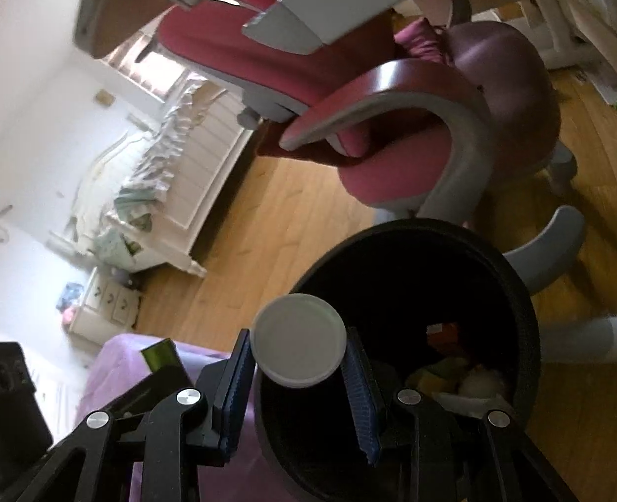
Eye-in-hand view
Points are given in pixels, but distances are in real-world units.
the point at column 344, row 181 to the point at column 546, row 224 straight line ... 55.0 cm
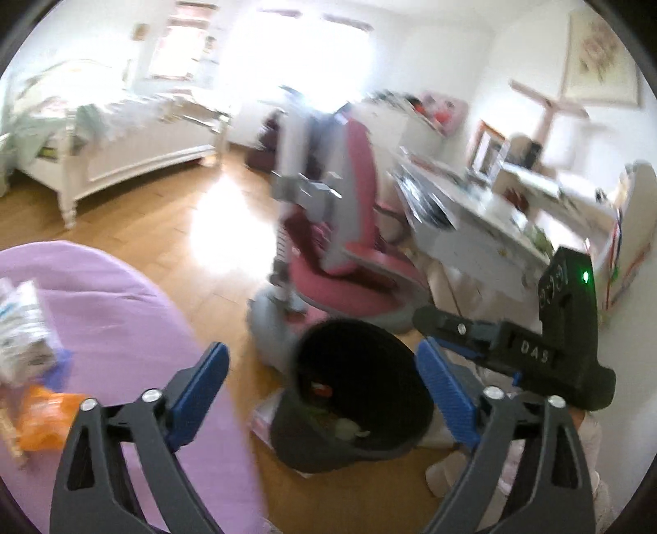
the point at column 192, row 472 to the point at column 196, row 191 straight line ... 205.5 cm
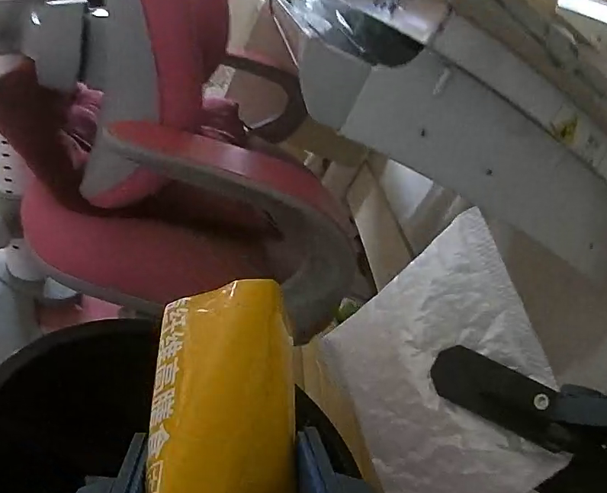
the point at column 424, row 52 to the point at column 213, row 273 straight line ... 29.0 cm
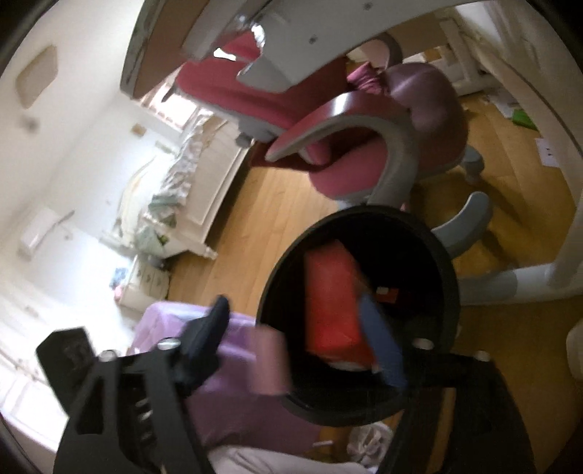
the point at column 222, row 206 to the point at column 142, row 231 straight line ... 134.1 cm
